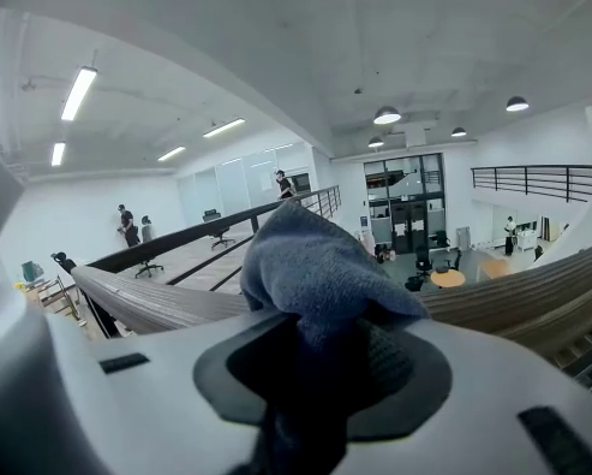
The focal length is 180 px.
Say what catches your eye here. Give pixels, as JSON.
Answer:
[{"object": "handrail", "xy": [536, 298]}, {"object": "cloth", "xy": [320, 269]}]

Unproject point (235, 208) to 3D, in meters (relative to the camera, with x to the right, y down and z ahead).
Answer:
(-2.034, -0.941, 6.005)

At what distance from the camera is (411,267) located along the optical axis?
674.5 cm

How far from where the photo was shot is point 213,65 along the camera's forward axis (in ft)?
3.320

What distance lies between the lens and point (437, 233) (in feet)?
23.279

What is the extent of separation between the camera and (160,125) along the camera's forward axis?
4.326 m

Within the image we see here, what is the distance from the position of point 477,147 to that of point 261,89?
870.9 centimetres

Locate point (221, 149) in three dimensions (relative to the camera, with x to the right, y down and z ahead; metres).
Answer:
(-2.627, -2.933, 5.671)

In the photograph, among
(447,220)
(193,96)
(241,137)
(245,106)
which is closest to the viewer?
(193,96)

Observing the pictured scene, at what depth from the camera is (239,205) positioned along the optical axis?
19.455ft

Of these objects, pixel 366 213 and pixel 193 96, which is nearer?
pixel 193 96

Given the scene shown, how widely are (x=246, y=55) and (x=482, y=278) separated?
309.38 inches

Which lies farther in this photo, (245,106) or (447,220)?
(447,220)

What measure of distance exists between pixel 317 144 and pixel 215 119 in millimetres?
3304

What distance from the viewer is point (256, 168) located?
544.4 cm

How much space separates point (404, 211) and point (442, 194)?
80.95 inches

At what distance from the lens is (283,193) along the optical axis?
16.379 feet

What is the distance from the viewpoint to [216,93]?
3.568 metres
